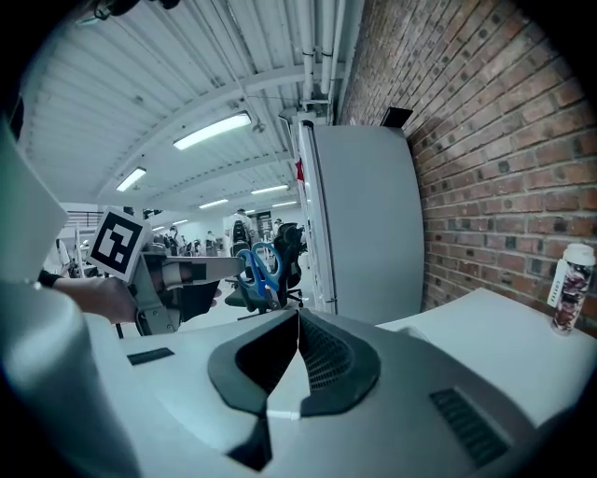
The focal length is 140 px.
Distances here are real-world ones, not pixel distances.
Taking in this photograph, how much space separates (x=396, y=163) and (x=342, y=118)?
149.7 centimetres

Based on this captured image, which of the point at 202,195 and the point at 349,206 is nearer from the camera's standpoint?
the point at 349,206

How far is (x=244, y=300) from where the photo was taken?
3.731 ft

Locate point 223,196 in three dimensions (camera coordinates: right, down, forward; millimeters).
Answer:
(-2135, -1219, 3583)

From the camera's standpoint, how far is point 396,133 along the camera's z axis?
530mm

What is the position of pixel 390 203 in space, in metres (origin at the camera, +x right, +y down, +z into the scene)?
(0.407, -0.166, 0.561)

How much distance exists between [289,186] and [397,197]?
10.661 ft

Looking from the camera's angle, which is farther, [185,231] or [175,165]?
[185,231]

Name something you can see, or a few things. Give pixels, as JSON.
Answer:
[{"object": "scissors", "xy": [259, 272]}]

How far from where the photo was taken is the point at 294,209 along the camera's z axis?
3594 millimetres

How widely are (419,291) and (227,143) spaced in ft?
11.094

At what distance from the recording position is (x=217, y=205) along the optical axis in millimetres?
3621

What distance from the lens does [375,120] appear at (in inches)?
32.29

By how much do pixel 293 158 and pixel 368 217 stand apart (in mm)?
2803

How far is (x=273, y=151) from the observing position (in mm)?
2835

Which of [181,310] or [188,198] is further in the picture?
[188,198]

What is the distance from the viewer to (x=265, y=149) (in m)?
2.748

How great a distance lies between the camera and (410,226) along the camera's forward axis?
0.562m
